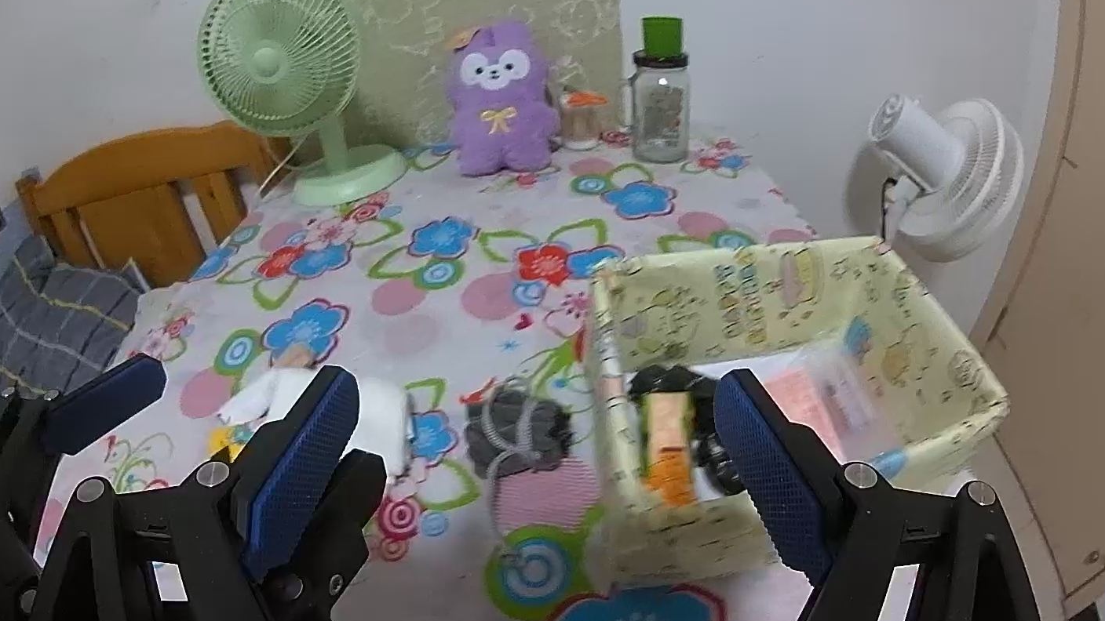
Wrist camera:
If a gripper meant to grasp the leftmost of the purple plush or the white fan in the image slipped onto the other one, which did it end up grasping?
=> the white fan
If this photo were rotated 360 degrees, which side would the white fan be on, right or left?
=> right
